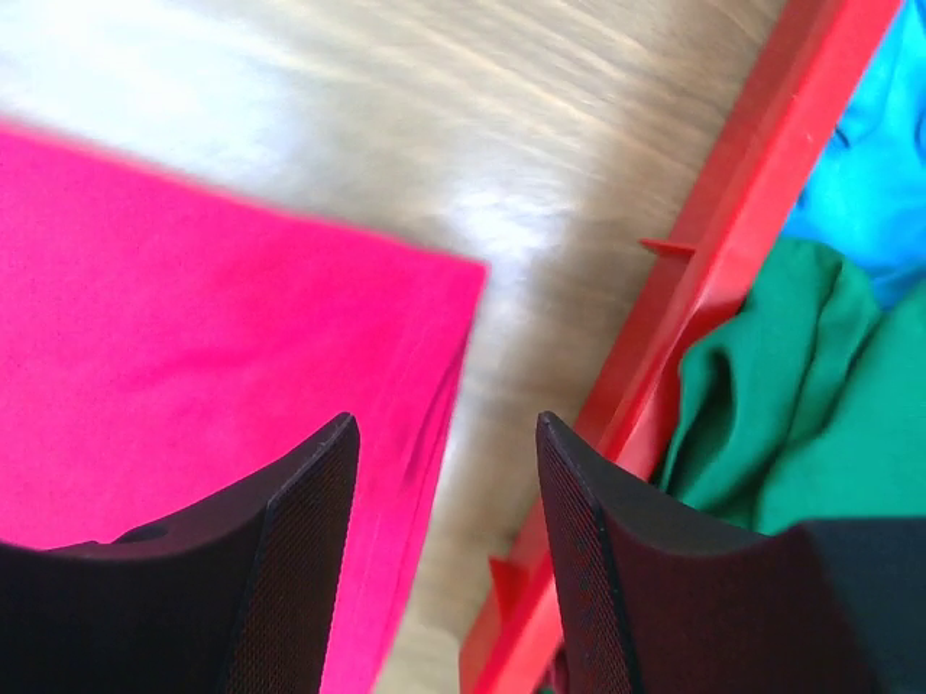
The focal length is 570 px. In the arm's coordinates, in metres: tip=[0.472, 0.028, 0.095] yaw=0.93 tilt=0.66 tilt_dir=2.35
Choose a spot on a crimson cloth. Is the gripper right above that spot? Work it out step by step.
Crimson cloth: pixel (188, 328)
Spot straight below the gripper: (429, 357)
Error right in the image ≈ -0.090 m
Error up in the image ≈ 0.015 m
Image right, in the arm's axes = (cos(yaw), sin(yaw)) = (cos(0.93), sin(0.93)) = (0.598, 0.802)
Image up, in the arm's axes = (-sin(yaw), cos(yaw)) = (-0.802, 0.598)
Move = error right × image right + error up × image up = -0.090 × (0.598, 0.802) + 0.015 × (-0.802, 0.598) = (-0.066, -0.063) m
Goal = tip + move = (0.472, 0.028) + (-0.066, -0.063) = (0.406, -0.035) m
Distance to move = √((-0.066)² + (-0.063)²) = 0.091 m
Lined up (within 0.02 m)? 0.091 ≥ 0.02, so no
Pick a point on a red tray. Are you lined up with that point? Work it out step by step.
Red tray: pixel (821, 46)
Spot straight below the gripper: (429, 357)
Error right in the image ≈ 0.097 m
Error up in the image ≈ 0.094 m
Image right, in the arm's axes = (cos(yaw), sin(yaw)) = (cos(0.93), sin(0.93)) = (0.598, 0.802)
Image up, in the arm's axes = (-sin(yaw), cos(yaw)) = (-0.802, 0.598)
Move = error right × image right + error up × image up = 0.097 × (0.598, 0.802) + 0.094 × (-0.802, 0.598) = (-0.017, 0.134) m
Goal = tip + move = (0.472, 0.028) + (-0.017, 0.134) = (0.455, 0.162) m
Distance to move = √((-0.017)² + 0.134²) = 0.135 m
Lined up (within 0.02 m)? 0.135 ≥ 0.02, so no
